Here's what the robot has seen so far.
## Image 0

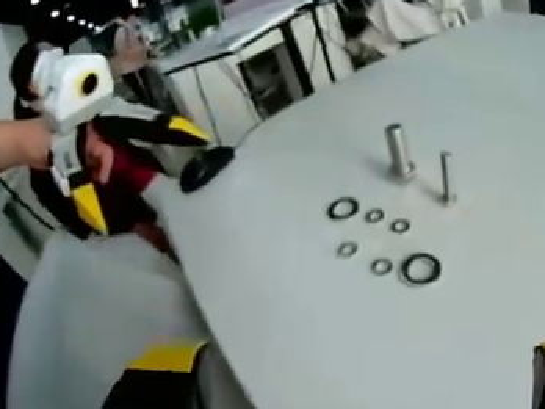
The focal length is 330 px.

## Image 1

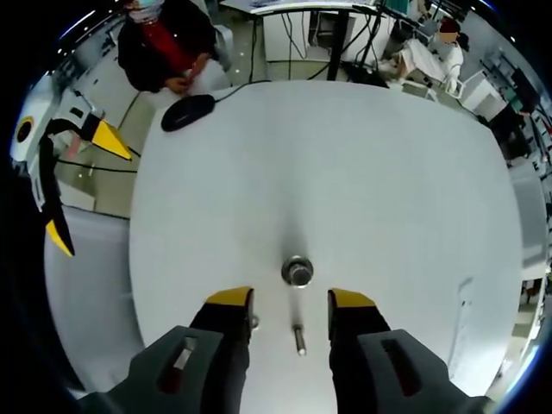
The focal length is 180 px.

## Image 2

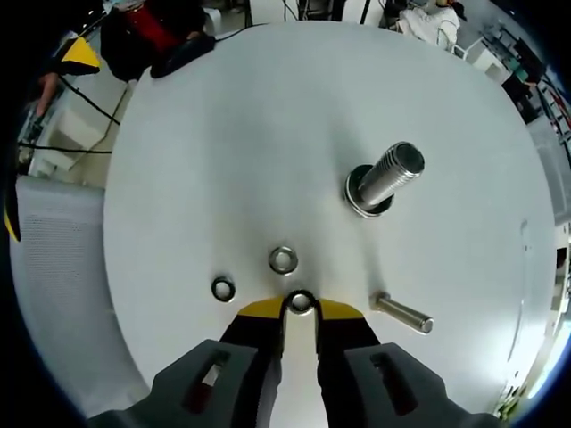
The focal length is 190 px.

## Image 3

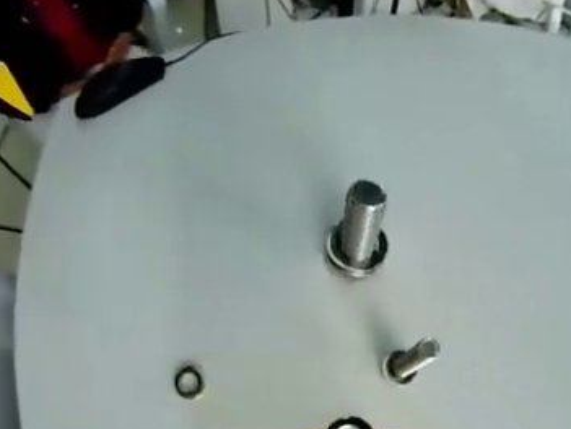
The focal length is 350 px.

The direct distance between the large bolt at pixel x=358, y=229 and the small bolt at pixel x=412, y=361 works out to 67 millimeters.
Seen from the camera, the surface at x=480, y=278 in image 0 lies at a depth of 226 millimeters.
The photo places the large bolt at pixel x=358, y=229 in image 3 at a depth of 164 millimeters.
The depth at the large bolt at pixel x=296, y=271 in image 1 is 149 millimeters.
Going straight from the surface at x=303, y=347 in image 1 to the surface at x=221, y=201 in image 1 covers 200 millimeters.
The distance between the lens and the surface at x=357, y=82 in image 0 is 620 millimeters.
